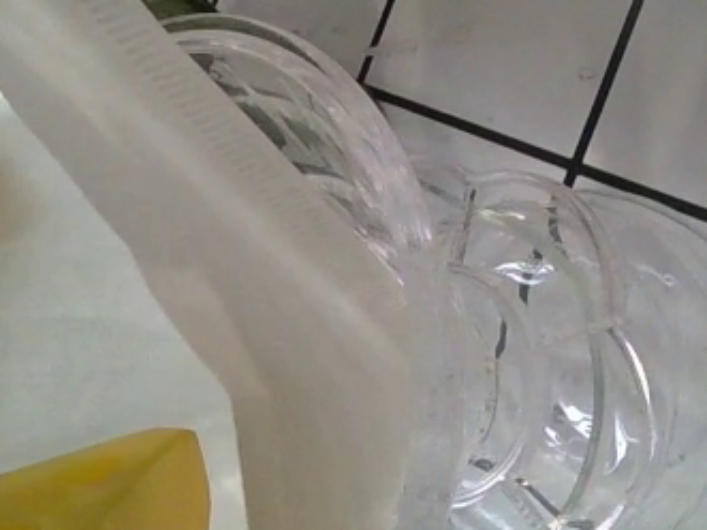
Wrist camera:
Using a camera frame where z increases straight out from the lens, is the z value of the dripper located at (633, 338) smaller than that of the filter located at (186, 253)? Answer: no
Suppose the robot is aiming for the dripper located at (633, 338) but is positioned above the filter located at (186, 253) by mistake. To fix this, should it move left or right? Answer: right
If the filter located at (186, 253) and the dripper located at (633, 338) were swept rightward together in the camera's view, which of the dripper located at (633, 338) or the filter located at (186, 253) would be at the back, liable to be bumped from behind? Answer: the filter
